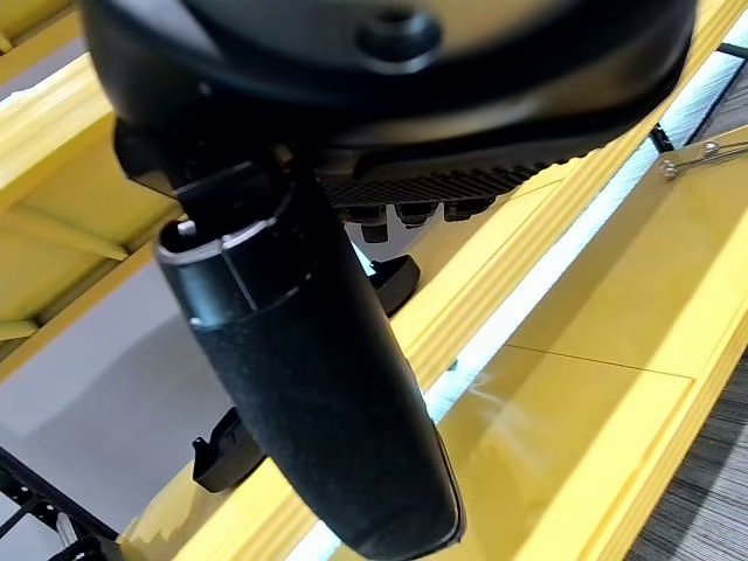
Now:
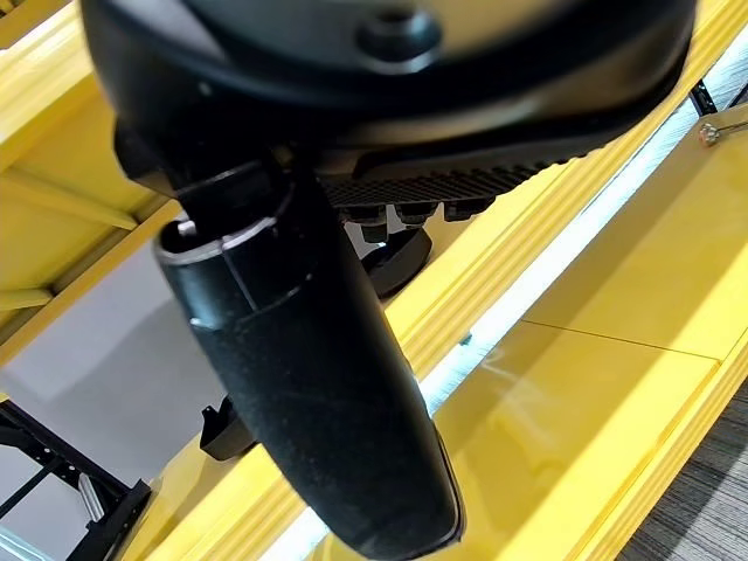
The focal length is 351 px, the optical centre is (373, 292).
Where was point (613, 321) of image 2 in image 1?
[592, 344]
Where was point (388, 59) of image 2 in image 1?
on the gripper
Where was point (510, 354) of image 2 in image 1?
[496, 379]
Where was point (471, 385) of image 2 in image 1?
[460, 411]
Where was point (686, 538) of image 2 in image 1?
[676, 556]
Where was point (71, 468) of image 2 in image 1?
[50, 507]
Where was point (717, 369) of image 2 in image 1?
[691, 388]
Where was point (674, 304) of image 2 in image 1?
[648, 327]
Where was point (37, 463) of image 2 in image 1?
[15, 503]
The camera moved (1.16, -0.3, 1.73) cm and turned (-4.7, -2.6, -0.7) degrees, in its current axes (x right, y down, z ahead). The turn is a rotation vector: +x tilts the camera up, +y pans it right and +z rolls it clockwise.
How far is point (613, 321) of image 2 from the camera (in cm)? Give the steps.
In image 1: (592, 344)
Lens distortion: small
Without the rotation = (592, 344) rotated by (4.7, 2.6, 0.7) degrees = (612, 319)
Parallax in y = 319 - 321 = -2 px, too small to triangulate
Estimated depth ≈ 66.8 cm
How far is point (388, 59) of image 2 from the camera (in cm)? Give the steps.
In image 1: it moves with the camera, so can't triangulate
Estimated depth ≈ 4.6 cm
